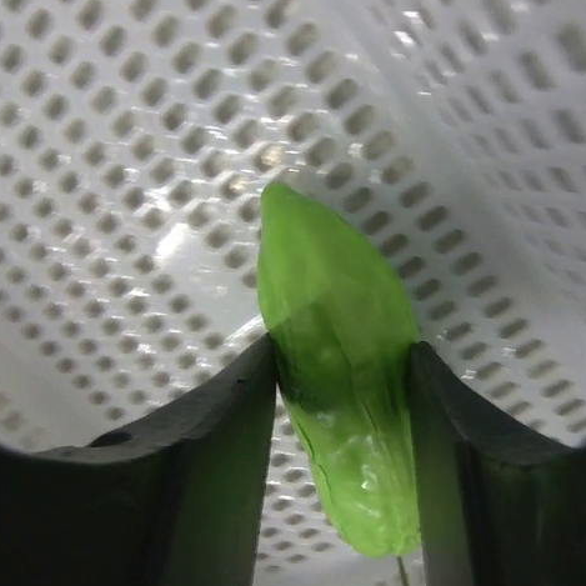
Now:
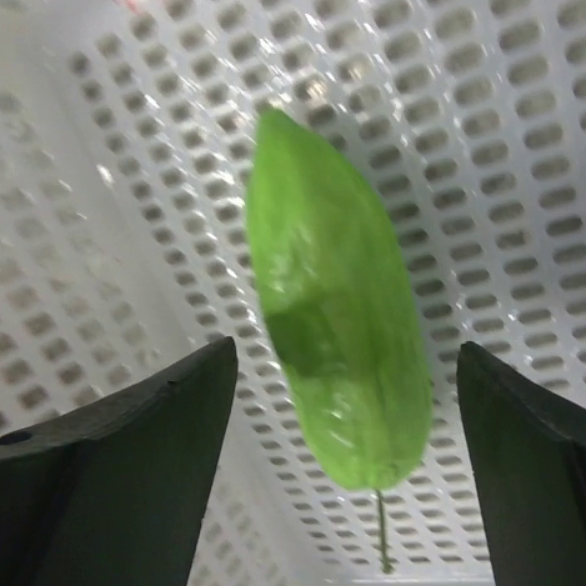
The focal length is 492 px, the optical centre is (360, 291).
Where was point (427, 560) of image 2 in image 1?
hidden
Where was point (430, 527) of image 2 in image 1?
hidden
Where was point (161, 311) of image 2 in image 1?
[2, 354]
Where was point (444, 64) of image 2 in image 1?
[131, 16]
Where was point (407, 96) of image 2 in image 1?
[116, 58]
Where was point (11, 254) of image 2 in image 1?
out of view
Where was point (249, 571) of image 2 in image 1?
out of view
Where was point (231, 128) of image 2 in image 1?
out of view
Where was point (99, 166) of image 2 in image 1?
out of view
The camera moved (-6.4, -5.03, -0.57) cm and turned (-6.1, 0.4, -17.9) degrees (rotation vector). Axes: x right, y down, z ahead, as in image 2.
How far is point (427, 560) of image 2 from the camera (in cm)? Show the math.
In image 1: hidden, so can't triangulate
Depth by eye ≈ 23.1 cm
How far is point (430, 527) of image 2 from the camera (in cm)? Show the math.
In image 1: hidden, so can't triangulate
Depth by eye ≈ 22.1 cm
